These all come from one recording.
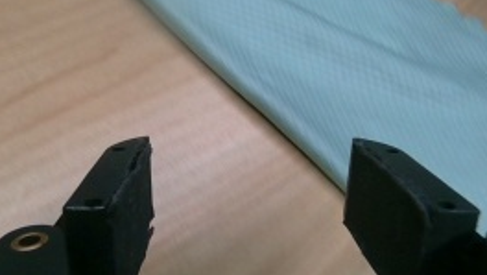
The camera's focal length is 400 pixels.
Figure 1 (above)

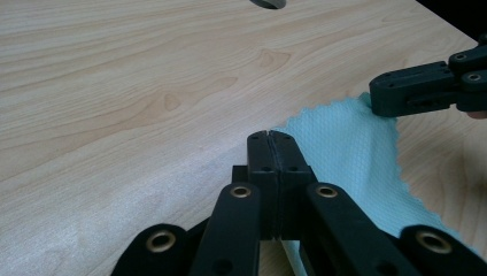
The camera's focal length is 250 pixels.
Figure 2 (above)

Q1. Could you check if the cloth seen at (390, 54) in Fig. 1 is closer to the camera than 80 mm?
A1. No

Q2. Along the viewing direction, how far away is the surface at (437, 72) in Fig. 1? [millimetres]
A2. The scene depth at the surface at (437, 72) in Fig. 1 is 180 mm.

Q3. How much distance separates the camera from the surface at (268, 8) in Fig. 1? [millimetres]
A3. The camera sees the surface at (268, 8) in Fig. 1 at a depth of 185 mm.

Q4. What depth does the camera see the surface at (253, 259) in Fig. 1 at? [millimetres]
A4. Measured from the camera, the surface at (253, 259) in Fig. 1 is 122 mm away.

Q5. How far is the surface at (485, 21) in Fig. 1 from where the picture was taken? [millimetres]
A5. The estimated depth of the surface at (485, 21) in Fig. 1 from the camera is 210 mm.

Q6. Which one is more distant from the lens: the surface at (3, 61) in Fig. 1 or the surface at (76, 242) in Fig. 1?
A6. Between the surface at (76, 242) in Fig. 1 and the surface at (3, 61) in Fig. 1, the one that lies farther from the camera is the surface at (3, 61) in Fig. 1.

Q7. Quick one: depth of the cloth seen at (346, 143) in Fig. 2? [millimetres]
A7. By my estimate, the cloth seen at (346, 143) in Fig. 2 is 153 mm from the camera.

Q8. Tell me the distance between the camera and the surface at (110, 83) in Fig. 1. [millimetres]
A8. The distance from the camera to the surface at (110, 83) in Fig. 1 is 148 mm.

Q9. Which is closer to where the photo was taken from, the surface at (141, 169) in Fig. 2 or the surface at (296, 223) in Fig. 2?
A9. Measured from the camera, the closer of the surface at (141, 169) in Fig. 2 and the surface at (296, 223) in Fig. 2 is the surface at (296, 223) in Fig. 2.

